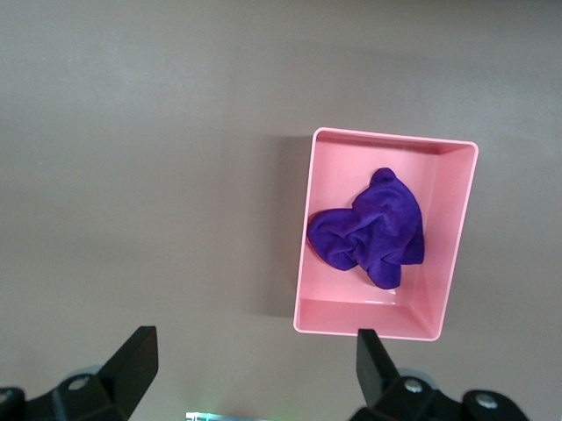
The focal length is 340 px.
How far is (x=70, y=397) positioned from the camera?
0.325 ft

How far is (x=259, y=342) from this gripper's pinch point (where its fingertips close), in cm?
52.2

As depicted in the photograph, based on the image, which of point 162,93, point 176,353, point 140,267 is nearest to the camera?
point 162,93

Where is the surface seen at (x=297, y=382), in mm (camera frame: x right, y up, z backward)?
(28, -339, -668)

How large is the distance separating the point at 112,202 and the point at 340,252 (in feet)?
1.326

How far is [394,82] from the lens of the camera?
1.810ft

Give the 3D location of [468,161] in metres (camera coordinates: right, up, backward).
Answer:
(0.272, 0.074, -0.496)

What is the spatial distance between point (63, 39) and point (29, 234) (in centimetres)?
33.4

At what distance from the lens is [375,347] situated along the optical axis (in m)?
0.128

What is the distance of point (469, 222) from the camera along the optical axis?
605 millimetres

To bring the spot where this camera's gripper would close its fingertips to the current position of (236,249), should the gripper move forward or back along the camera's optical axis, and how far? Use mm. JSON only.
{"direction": "forward", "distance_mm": 443}

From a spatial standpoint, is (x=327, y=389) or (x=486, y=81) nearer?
(x=486, y=81)

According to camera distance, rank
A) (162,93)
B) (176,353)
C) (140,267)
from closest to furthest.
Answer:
(162,93) < (140,267) < (176,353)

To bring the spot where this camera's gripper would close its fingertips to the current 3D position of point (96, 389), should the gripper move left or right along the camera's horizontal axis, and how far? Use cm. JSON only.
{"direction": "left", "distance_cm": 4.8}

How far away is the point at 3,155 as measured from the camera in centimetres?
56.5

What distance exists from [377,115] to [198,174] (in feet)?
1.033

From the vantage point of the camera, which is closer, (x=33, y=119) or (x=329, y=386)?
(x=33, y=119)

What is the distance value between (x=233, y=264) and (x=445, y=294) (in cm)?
35.7

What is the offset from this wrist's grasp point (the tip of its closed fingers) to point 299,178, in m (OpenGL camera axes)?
(0.038, 0.117, -0.420)

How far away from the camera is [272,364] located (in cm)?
65.9

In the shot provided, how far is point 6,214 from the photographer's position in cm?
58.6

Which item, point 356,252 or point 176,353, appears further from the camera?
point 176,353

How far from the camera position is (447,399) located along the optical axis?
0.106 metres

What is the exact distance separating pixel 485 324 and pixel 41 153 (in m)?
0.858

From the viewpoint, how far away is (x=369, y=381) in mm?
127

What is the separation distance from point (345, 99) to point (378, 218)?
20.6cm

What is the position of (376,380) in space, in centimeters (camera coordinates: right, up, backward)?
(3.2, -5.9, -11.8)
